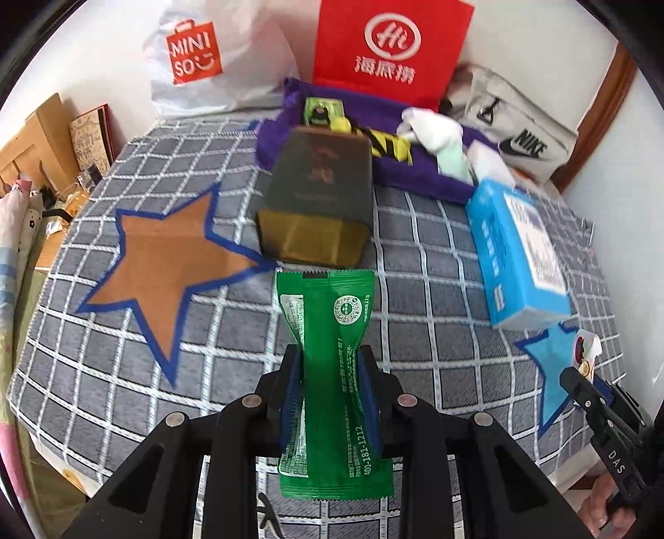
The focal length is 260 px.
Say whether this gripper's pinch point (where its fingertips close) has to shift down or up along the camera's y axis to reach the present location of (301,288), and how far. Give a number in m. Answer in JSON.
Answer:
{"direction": "up", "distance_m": 0.034}

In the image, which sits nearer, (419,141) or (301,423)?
(301,423)

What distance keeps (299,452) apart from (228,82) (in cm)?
41.5

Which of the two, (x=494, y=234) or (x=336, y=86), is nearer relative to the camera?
(x=494, y=234)

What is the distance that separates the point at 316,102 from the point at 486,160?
0.828ft

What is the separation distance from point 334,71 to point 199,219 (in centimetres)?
32.6

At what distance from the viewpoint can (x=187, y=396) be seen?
149 mm

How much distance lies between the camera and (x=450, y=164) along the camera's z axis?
0.271 m

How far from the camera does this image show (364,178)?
179 mm

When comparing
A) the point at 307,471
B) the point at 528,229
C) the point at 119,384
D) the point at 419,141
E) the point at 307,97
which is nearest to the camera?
the point at 307,471

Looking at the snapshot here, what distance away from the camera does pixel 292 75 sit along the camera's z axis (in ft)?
0.990

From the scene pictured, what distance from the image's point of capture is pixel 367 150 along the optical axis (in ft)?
0.657

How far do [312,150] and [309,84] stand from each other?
25.5 centimetres

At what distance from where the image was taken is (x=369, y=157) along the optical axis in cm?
19.6

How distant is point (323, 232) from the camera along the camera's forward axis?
17.2 cm

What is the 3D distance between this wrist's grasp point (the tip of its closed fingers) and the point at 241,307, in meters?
0.087

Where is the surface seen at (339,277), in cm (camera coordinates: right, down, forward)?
(0.6, -0.6, 13.6)

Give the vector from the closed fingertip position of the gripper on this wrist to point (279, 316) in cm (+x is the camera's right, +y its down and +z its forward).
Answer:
(-3.6, -1.4, 5.5)

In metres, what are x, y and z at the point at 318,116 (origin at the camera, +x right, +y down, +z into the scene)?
(-0.013, -0.226, 0.281)

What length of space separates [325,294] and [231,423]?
8.1 cm

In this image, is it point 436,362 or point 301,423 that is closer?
point 301,423

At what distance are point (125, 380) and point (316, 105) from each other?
0.391 metres

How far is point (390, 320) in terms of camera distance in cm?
19.6

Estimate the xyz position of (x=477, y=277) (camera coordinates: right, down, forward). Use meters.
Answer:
(0.153, -0.011, 0.230)

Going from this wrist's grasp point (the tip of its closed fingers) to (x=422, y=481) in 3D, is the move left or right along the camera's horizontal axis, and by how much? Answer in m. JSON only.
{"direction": "right", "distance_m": 0.023}

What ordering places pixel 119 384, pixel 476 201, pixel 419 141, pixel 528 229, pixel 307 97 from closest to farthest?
pixel 119 384
pixel 528 229
pixel 476 201
pixel 419 141
pixel 307 97

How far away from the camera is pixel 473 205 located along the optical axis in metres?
0.250
